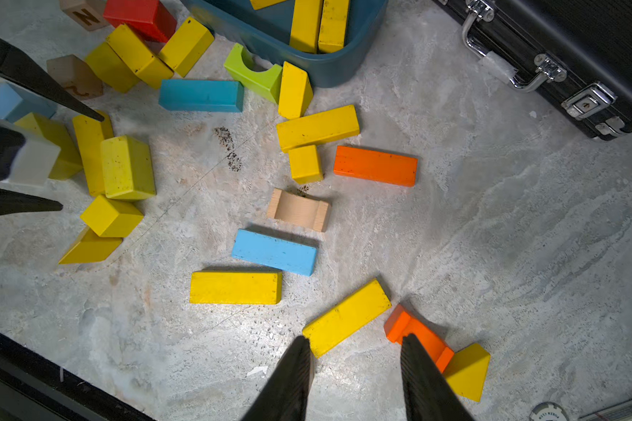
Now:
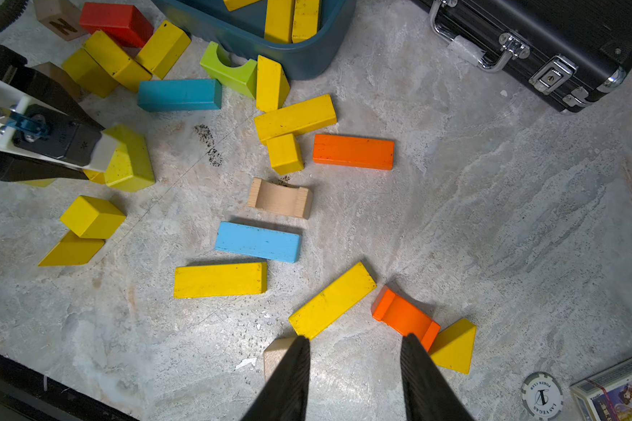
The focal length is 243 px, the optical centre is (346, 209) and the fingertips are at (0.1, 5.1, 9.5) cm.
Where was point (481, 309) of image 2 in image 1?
[494, 334]
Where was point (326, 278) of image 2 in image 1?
[341, 292]
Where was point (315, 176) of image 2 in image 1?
[334, 188]
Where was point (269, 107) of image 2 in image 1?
[291, 114]
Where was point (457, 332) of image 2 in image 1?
[471, 359]
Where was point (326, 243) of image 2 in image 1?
[342, 257]
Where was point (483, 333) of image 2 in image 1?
[494, 359]
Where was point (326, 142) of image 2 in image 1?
[348, 155]
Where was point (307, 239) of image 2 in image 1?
[323, 252]
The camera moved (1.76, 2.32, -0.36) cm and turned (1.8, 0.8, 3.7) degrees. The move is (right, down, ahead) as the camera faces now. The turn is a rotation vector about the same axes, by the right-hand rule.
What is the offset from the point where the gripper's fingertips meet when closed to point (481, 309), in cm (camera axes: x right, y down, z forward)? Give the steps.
Same point in image 1: (494, 334)
Lens distortion: small
Corrected for the turn = (494, 334) rotated by (-1.8, -0.8, -3.7) degrees = (500, 333)
Shift in y = 333 − 309 = 24 px
Pixels from centre = 333 − 209 = 124 px
Depth = (focal length × move down − pixels from centre × move ahead) ÷ shift = (243 × 2.32 − 124 × (-0.36)) ÷ 24 = (563.76 − (-44.64)) ÷ 24 = 608.4 ÷ 24 = 25.3 cm
Right of the camera ≈ 14.0 cm
Down from the camera ≈ 9.7 cm
From the fingertips = (right, down, depth) − fingertips = (14.0, 9.7, 25.3) − (0.1, 5.1, 9.5) = (13.9, 4.6, 15.8) cm
Between the fingers? no
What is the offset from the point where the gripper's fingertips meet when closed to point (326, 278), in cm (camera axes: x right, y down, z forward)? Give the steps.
Same point in image 1: (341, 292)
Lens distortion: small
Corrected for the turn = (341, 292) rotated by (-1.8, -0.8, -3.7) degrees = (343, 301)
Shift in y = 301 − 278 = 23 px
Pixels from centre = 301 − 209 = 92 px
Depth = (focal length × move down − pixels from centre × move ahead) ÷ shift = (243 × 2.32 − 92 × (-0.36)) ÷ 23 = (563.76 − (-33.12)) ÷ 23 = 596.88 ÷ 23 = 26.0 cm
Right of the camera ≈ -2.1 cm
Down from the camera ≈ 6.8 cm
From the fingertips = (right, down, depth) − fingertips = (-2.1, 6.8, 26.0) − (0.1, 5.1, 9.5) = (-2.2, 1.7, 16.5) cm
Between the fingers? no
